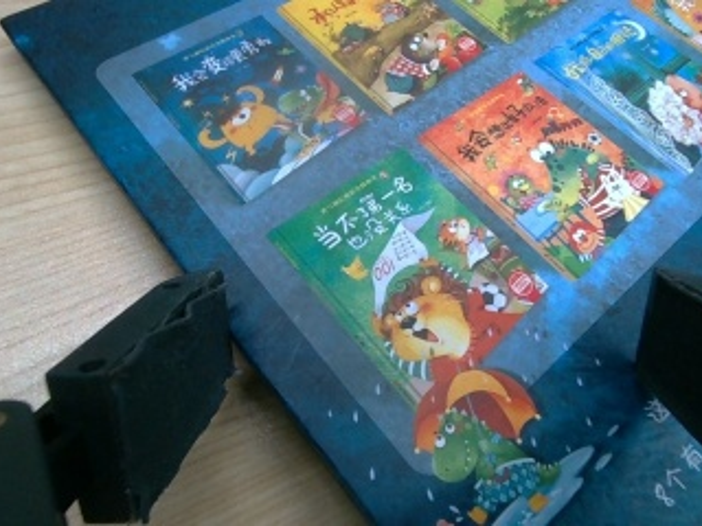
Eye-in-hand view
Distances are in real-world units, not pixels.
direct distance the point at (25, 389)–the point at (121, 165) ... 2.1 inches
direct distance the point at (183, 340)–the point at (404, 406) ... 1.5 inches
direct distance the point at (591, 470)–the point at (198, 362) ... 2.7 inches
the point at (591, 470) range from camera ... 3.2 inches
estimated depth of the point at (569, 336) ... 3.5 inches
